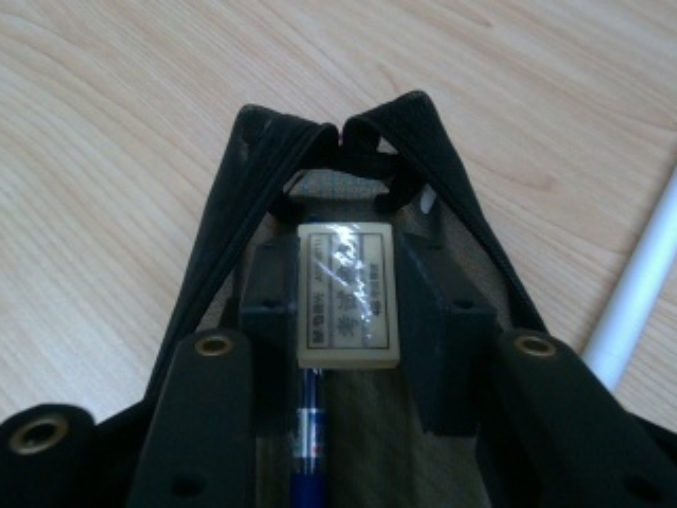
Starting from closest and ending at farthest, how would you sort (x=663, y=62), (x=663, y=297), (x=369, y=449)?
(x=369, y=449) → (x=663, y=297) → (x=663, y=62)

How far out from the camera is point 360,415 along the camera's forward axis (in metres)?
0.166

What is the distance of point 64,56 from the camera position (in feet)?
0.749

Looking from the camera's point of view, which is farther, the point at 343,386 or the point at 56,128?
the point at 56,128

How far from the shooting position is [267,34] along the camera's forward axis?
0.772ft

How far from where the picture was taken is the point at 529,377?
0.217 feet

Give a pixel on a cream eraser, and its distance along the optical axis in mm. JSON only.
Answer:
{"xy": [345, 291], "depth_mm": 99}

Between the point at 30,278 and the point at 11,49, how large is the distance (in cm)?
13.6

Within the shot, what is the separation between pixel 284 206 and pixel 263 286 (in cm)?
10.9

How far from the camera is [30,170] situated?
20.2cm

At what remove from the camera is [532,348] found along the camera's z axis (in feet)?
0.247

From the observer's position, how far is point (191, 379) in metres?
0.063

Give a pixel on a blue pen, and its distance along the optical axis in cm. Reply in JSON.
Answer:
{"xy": [309, 422], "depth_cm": 15.4}

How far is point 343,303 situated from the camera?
98 mm

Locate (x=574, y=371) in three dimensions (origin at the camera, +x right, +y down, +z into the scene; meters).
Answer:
(0.033, 0.017, 0.068)

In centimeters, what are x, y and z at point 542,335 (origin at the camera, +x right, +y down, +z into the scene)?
(3.2, 1.3, 7.6)

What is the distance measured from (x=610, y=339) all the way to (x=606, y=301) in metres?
0.022

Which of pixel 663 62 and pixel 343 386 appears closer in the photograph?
pixel 343 386

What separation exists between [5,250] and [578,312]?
236 mm

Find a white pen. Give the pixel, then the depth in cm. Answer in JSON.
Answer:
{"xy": [659, 255], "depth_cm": 18.1}
